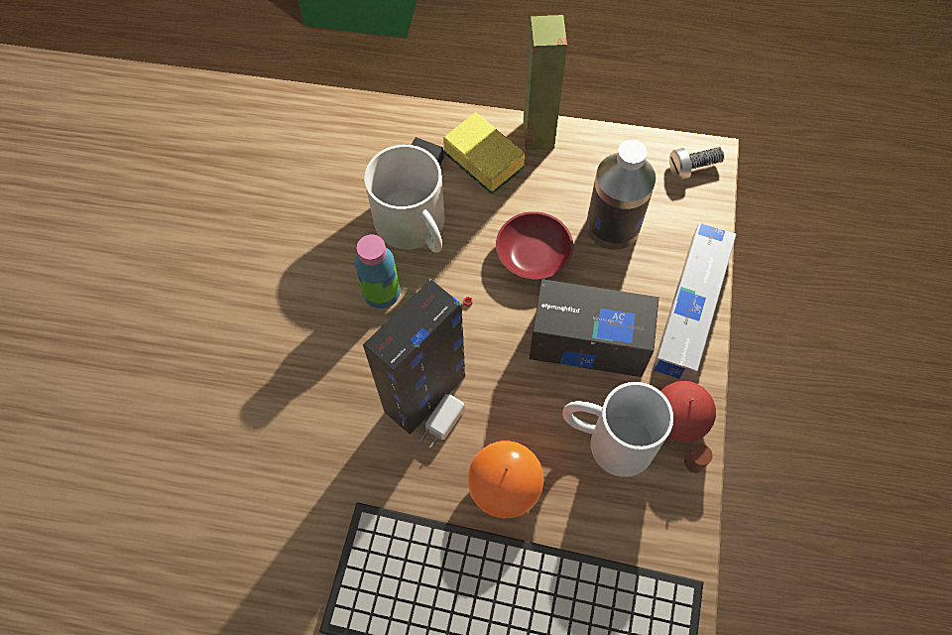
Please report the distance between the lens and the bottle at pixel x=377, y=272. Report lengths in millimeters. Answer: 920 millimetres
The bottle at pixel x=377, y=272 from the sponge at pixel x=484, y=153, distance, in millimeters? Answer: 228 millimetres
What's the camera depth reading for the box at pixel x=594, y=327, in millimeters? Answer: 897 millimetres
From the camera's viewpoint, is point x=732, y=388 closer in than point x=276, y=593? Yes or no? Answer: no
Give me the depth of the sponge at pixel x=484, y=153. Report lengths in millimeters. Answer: 1044 millimetres
